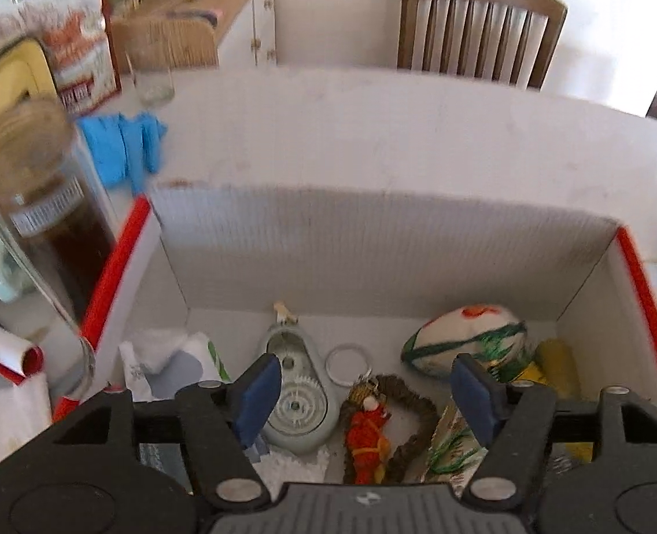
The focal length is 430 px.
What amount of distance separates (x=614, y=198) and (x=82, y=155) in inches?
18.54

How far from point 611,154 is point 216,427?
0.538m

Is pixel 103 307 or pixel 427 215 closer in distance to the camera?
pixel 103 307

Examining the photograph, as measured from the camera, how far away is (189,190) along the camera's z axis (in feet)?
0.726

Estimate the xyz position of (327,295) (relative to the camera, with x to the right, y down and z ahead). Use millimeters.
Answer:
(-1, 18, 279)

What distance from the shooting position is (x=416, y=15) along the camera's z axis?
928 mm

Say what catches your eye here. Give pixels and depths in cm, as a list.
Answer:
- box [383, 244]: 24.2 cm

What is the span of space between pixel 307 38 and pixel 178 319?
3.441 ft

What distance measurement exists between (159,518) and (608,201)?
0.470 metres

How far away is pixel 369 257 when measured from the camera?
0.251 metres

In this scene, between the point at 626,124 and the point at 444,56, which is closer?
the point at 626,124

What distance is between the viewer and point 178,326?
0.273m

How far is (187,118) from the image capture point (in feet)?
1.491

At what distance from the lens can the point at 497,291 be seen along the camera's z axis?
26.5 centimetres

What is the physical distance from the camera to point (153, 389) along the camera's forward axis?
7.68 inches

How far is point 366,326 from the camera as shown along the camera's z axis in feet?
0.952

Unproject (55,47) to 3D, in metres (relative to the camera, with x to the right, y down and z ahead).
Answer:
(-0.328, -0.252, 0.386)
